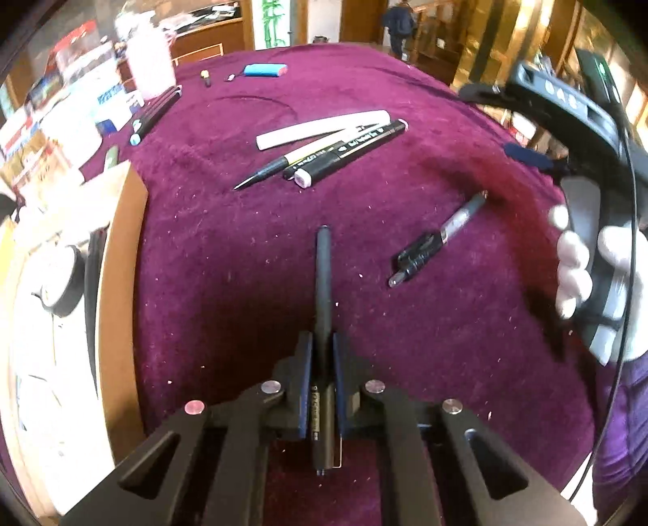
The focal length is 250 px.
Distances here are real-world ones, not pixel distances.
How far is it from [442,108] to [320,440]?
416 millimetres

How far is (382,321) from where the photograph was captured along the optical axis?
0.449 feet

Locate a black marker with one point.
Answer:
[348, 152]

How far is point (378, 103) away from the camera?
10.56 inches

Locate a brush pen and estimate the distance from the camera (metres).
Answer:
[292, 159], 0.188 metres

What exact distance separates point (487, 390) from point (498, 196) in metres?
0.183

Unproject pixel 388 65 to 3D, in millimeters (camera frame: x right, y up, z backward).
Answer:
(137, 431, -372)

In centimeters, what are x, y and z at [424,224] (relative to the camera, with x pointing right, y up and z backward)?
(7.5, 3.5, -17.1)

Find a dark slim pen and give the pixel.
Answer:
(324,275)

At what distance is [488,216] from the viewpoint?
7.09 inches

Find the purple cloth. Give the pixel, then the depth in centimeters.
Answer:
(227, 283), 14.4 centimeters

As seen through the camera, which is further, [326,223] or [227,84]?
[227,84]

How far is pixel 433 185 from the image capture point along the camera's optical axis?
0.193m

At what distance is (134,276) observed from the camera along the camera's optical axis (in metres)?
0.132

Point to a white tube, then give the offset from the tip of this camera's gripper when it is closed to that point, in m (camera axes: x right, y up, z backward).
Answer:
(324, 129), offset (0.002, 0.172, -0.082)

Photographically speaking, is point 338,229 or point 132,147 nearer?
point 338,229

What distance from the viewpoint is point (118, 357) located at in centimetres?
9.2

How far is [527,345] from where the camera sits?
0.419 ft

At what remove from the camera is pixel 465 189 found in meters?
0.194

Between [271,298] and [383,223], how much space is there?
0.091 m

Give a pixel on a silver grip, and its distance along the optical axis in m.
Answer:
(459, 221), 0.171 m

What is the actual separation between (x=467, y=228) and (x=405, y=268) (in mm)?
77
